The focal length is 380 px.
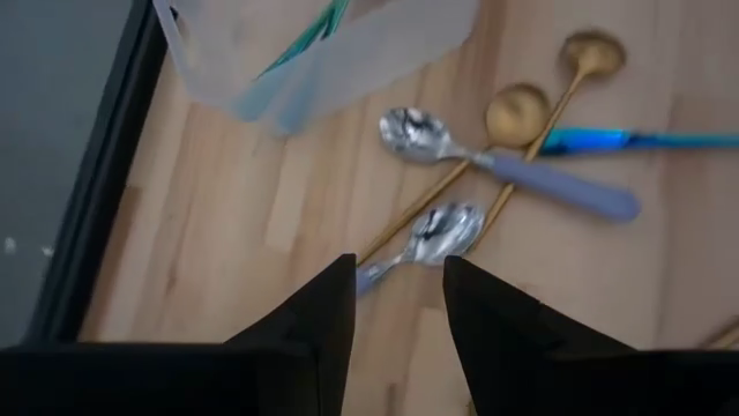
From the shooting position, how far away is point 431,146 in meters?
0.251

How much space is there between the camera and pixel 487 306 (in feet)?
0.249

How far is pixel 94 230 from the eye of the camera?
0.936ft

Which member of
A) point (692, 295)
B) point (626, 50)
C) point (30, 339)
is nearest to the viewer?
point (692, 295)

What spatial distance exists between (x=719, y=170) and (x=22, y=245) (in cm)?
51.3

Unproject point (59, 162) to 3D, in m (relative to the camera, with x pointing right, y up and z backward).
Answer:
(-0.269, 0.042, -0.318)

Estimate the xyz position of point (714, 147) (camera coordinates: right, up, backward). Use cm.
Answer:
(21.2, 4.0, -22.9)

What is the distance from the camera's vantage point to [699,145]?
0.228 metres

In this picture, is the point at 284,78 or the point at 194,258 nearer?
the point at 284,78

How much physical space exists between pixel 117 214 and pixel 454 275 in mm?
304

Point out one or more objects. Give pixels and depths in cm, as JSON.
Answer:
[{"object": "silver spoon", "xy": [437, 236], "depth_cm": 24.1}]

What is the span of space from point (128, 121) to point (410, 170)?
0.759 ft

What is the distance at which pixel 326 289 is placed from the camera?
0.080 m

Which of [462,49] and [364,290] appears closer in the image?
[364,290]

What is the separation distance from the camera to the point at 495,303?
7.5 centimetres

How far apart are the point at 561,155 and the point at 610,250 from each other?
0.067m

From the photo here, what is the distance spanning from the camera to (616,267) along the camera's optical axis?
0.227 m

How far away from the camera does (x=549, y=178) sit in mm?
228
